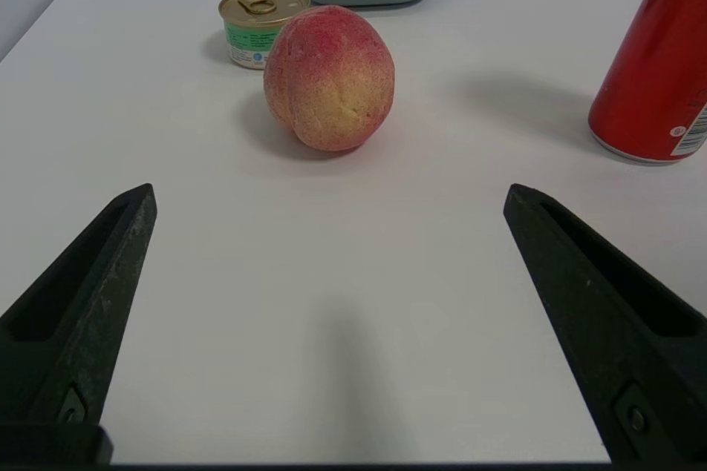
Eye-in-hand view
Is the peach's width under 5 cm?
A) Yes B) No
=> B)
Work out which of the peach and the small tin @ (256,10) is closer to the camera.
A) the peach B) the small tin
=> A)
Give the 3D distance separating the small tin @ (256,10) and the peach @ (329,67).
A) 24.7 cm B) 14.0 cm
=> B)
